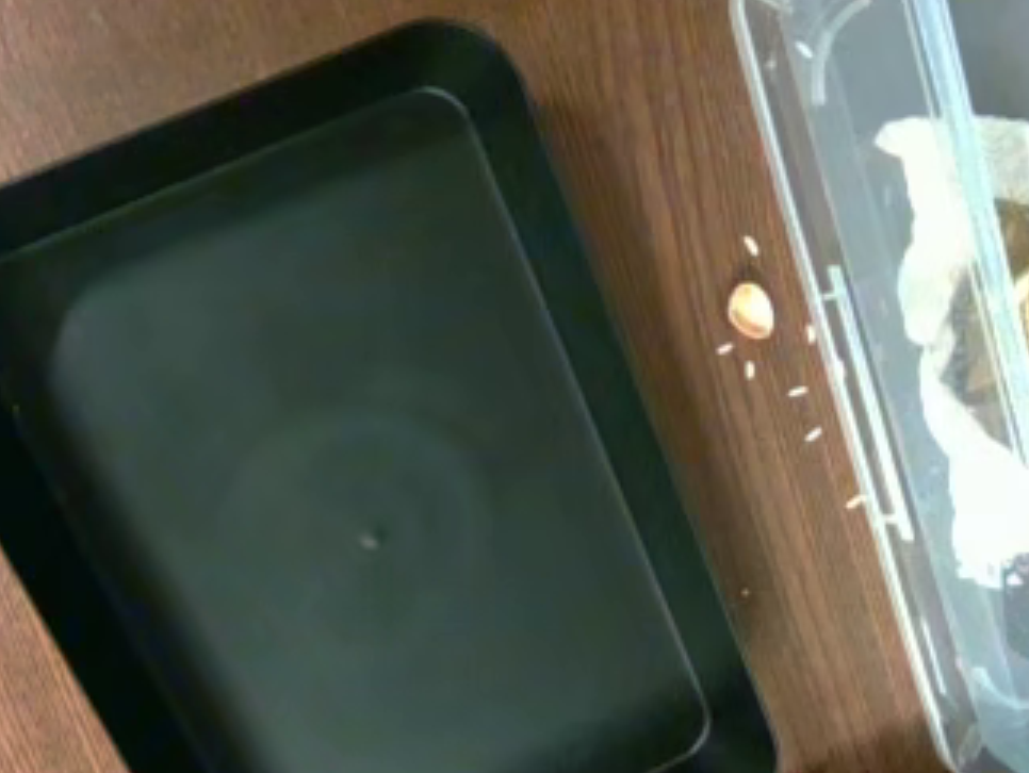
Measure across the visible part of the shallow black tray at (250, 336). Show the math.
Real size ≈ 19.9 cm
Opposite edges: (63, 646), (645, 415)
Size in pixels = √((645 - 63)² + (646 - 415)²) = 626 px
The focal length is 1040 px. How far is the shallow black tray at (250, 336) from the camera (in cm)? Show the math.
Distance from the camera = focal length × real size / size in pixels = 1040 × 19.9 / 626 = 33.1 cm
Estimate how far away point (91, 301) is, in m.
0.318
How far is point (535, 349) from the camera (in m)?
0.349
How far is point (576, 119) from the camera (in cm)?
33.9
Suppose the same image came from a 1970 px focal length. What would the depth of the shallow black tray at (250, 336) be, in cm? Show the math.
Distance from the camera = focal length × real size / size in pixels = 1970 × 19.9 / 626 = 62.6 cm
